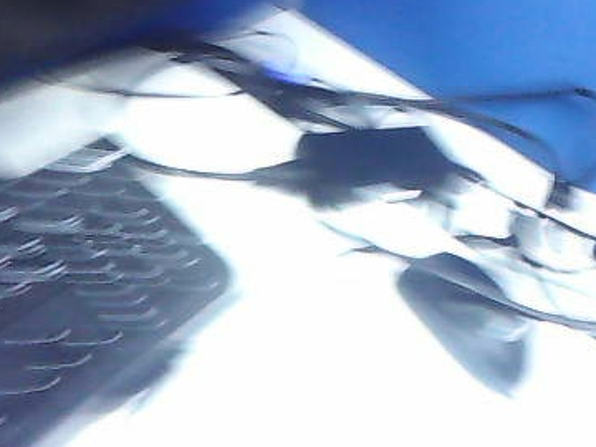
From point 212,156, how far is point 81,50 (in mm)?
154

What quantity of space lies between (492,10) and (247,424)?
1.318 ft

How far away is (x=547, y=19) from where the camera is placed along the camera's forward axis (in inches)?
23.33

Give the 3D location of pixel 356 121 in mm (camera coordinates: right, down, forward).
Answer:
(48, -84, 611)

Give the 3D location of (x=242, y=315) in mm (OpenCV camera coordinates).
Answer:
(-33, 56, 464)

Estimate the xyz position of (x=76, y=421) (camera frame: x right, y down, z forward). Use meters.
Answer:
(-0.112, 0.100, 0.400)

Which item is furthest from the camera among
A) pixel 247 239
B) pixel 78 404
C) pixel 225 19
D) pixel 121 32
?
pixel 225 19

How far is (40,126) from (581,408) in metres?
0.41

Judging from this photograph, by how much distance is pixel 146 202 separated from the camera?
47.7 centimetres

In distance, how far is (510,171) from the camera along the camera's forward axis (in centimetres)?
61.2

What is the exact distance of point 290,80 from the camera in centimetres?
63.9

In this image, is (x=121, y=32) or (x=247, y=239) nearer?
(x=247, y=239)

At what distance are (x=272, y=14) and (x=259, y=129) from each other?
9.57 inches

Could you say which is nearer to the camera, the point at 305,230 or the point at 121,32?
the point at 305,230

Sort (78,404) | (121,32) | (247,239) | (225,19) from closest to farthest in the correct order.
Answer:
(78,404) → (247,239) → (121,32) → (225,19)

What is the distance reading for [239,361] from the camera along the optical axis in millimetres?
443

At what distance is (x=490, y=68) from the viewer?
65.1 centimetres

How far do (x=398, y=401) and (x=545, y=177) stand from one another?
0.26 m

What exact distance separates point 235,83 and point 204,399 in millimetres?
288

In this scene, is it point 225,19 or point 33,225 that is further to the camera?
point 225,19

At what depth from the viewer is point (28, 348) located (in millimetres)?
407

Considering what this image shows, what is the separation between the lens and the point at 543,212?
56.7 cm

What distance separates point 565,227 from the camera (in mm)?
571
